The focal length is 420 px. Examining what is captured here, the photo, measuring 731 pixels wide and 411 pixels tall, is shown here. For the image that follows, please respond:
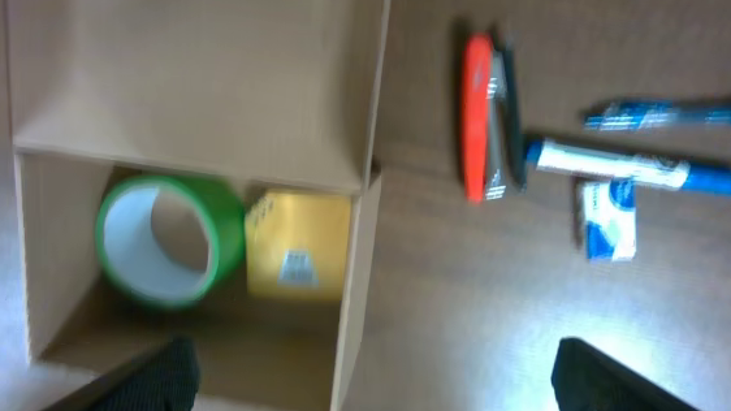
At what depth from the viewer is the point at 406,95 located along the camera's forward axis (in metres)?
0.29

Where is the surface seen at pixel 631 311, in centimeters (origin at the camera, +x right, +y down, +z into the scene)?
(19.3, 7.7, 30.0)

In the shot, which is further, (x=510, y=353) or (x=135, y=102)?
(x=510, y=353)

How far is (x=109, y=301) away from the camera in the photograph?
32.5 cm

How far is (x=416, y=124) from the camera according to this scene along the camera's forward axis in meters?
0.29

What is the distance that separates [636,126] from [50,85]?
1.133 feet

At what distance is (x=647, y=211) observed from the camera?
0.28 meters

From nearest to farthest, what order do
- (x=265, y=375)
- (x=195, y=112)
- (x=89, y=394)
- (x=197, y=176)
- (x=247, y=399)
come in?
1. (x=89, y=394)
2. (x=195, y=112)
3. (x=247, y=399)
4. (x=265, y=375)
5. (x=197, y=176)

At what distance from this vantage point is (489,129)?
0.892 feet

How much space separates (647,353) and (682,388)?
3.9 centimetres

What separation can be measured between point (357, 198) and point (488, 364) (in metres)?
0.20

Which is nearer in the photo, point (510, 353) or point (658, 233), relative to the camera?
point (658, 233)

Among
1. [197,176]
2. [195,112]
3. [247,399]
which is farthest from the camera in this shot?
[197,176]

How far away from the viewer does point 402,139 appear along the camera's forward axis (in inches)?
11.75

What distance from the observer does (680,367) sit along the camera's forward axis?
303 millimetres

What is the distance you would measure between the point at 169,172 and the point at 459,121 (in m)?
0.20

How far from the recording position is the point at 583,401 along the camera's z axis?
0.267ft

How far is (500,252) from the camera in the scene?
30.5 centimetres

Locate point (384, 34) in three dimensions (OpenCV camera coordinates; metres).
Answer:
(0.009, -0.078, 0.191)

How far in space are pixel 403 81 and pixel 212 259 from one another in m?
0.18

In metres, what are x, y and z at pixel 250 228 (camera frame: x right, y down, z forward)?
(-0.084, 0.017, 0.312)
